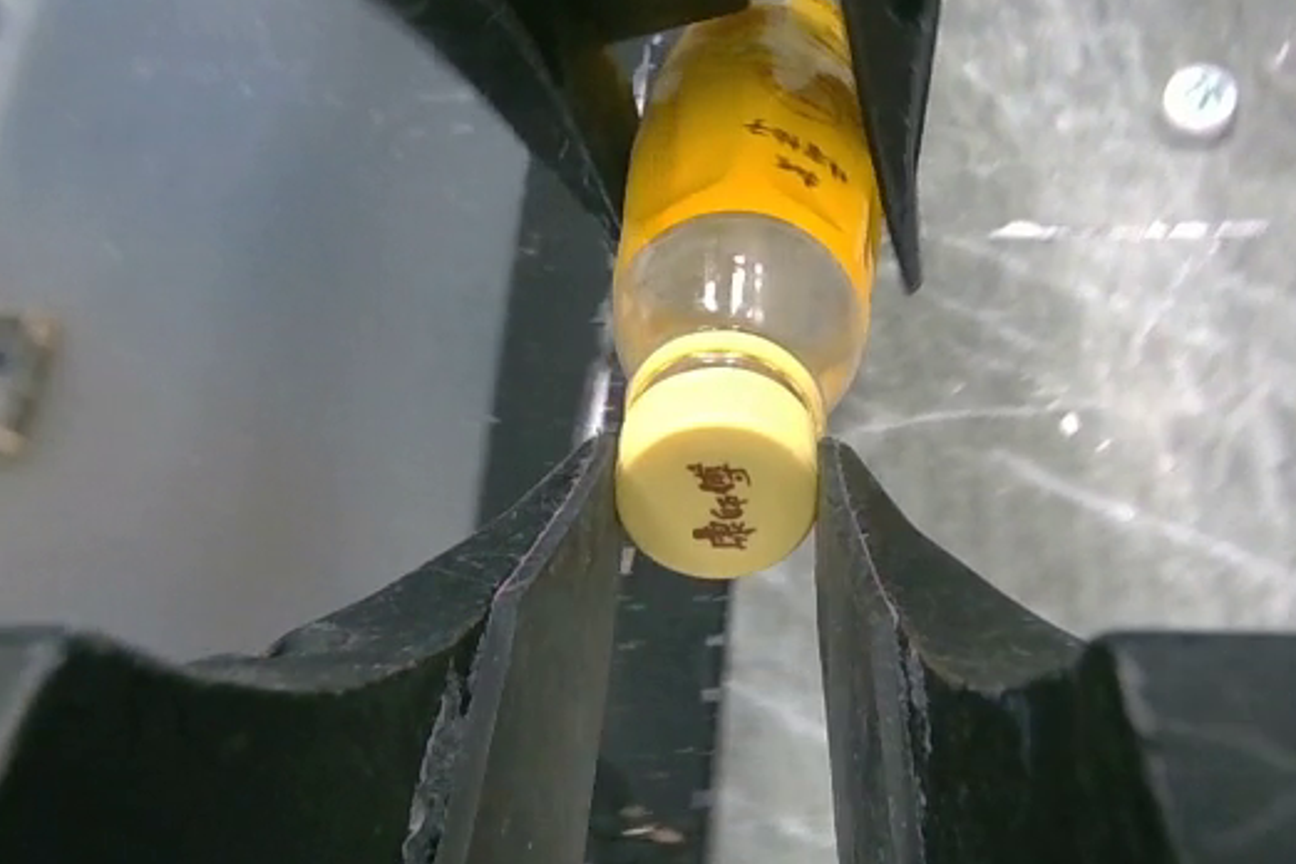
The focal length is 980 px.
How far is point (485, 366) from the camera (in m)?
0.45
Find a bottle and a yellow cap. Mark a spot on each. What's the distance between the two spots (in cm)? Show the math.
Bottle: at (751, 214), depth: about 16.9 cm
Yellow cap: at (723, 420), depth: about 13.0 cm
Offset across the image: about 3.3 cm
Depth offset = 16.9 - 13.0 = 3.9 cm
Distance = sqrt(offset across the image^2 + depth offset^2) = sqrt(3.3^2 + 3.9^2) = 5.1 cm
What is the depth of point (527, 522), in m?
0.11
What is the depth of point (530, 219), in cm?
47.3
